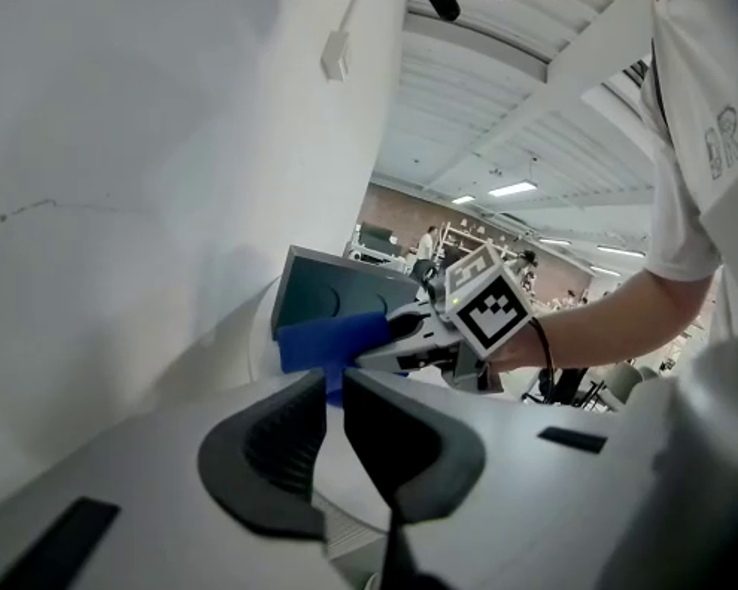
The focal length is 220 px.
1. Depth to the spot at pixel (x=483, y=335), please.
The camera is separated from the spot at pixel (x=483, y=335) by 20.9 centimetres.
2. Next: the spot at pixel (x=169, y=292) or the spot at pixel (x=455, y=124), which is closer to the camera?
Between the spot at pixel (x=169, y=292) and the spot at pixel (x=455, y=124), the lens is nearest to the spot at pixel (x=169, y=292).
3. depth from camera for the spot at pixel (x=468, y=270)
The distance from the camera to the spot at pixel (x=468, y=270) is 23.1 centimetres.
